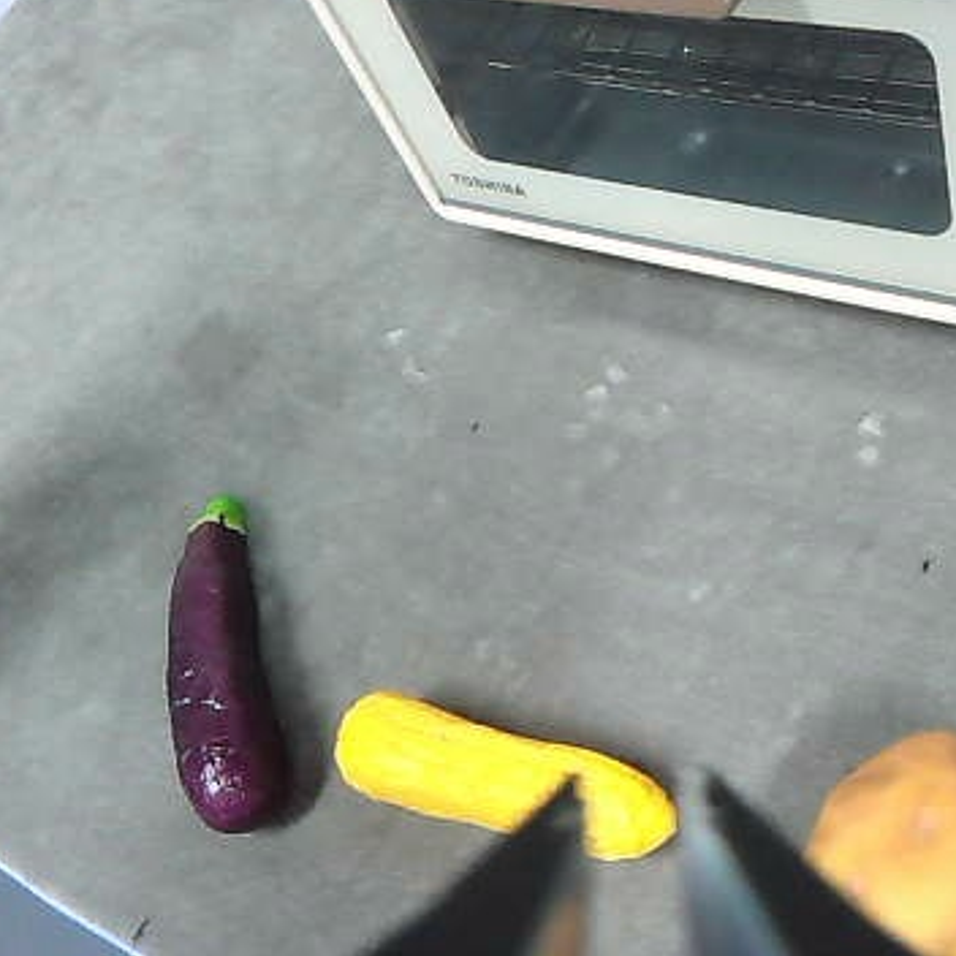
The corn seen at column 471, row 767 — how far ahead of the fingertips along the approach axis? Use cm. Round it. 26
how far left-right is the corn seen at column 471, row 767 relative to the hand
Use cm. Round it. 6 left
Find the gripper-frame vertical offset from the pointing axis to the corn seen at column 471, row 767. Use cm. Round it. 15 down
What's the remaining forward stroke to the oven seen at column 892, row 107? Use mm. 313
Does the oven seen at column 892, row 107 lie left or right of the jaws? right
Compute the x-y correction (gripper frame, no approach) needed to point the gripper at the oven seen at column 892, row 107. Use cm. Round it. 8 right; 7 up
